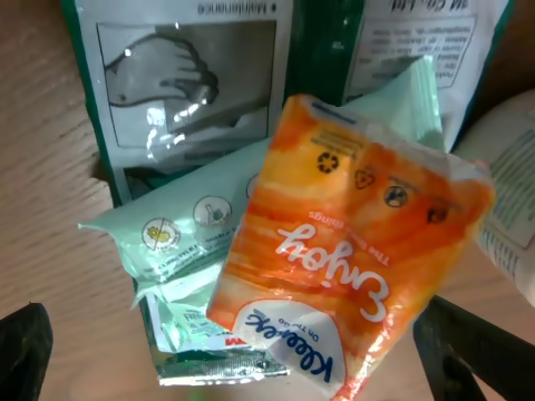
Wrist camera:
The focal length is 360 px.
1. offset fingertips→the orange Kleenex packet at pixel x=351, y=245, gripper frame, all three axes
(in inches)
right by 1.2 inches; up by 0.9 inches; forward by 0.2 inches
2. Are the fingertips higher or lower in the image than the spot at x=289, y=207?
lower
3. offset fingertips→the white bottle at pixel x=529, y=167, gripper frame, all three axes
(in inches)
right by 3.8 inches; up by 1.3 inches; forward by 1.4 inches
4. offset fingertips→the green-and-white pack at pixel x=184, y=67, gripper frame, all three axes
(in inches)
left by 0.5 inches; up by 2.4 inches; forward by 1.7 inches
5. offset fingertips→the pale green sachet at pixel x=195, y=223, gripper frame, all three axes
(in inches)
left by 0.4 inches; up by 0.5 inches; forward by 1.4 inches
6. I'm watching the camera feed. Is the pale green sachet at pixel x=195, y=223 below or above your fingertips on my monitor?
above
